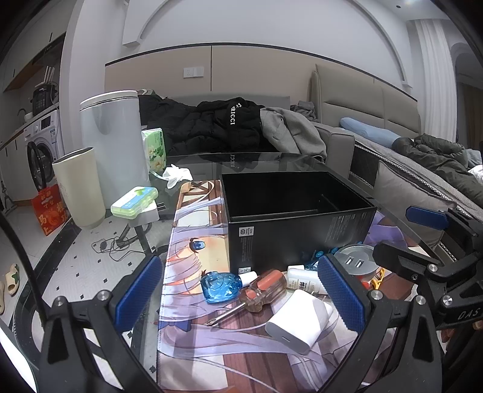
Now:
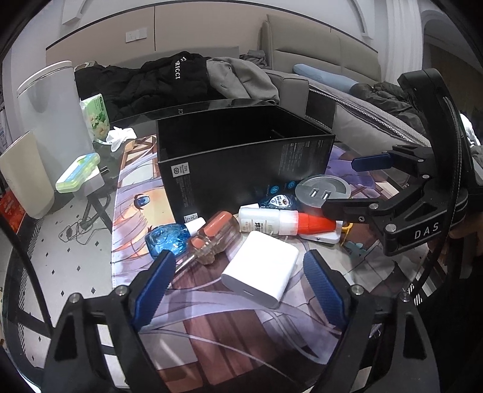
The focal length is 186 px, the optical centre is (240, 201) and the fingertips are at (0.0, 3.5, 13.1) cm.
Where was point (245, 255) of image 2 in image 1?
[290, 309]
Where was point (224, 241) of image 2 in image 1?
[272, 294]
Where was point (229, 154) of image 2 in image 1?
[289, 222]
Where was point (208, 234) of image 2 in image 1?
[261, 287]
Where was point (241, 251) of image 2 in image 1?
[286, 305]
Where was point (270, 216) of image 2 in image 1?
[313, 277]
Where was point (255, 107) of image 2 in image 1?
[309, 173]
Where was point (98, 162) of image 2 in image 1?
[156, 197]
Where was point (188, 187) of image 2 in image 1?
[249, 246]
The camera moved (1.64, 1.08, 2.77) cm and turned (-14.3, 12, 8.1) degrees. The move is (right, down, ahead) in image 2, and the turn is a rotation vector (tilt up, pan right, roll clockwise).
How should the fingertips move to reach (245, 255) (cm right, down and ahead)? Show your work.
Same point in image 1: (290, 309)
Lens distortion: too large to triangulate
Estimated depth ≈ 12.1 cm
Right of the camera ≈ 0.4 cm
Down from the camera ≈ 3.7 cm
From the fingertips = (right, down, depth) - fingertips = (0.4, 3.7, 12.1) - (0.0, 3.5, 13.1) = (0.4, 0.2, -1.0) cm
Between the fingers? yes
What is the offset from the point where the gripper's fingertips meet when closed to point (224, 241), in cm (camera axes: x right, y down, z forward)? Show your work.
Same point in image 1: (272, 294)
Lens distortion: too large to triangulate
Estimated depth ≈ 14.1 cm
Right of the camera = (x - centre x) * depth / focal length = (224 - 240) * 14.1 / 186 = -1.2 cm
Down from the camera = (y - centre y) * depth / focal length = (241 - 201) * 14.1 / 186 = 3.0 cm
From the fingertips = (right, down, depth) - fingertips = (-1.2, 3.0, 14.1) - (0.0, 3.5, 13.1) = (-1.2, -0.5, 1.0) cm
Between the fingers? maybe
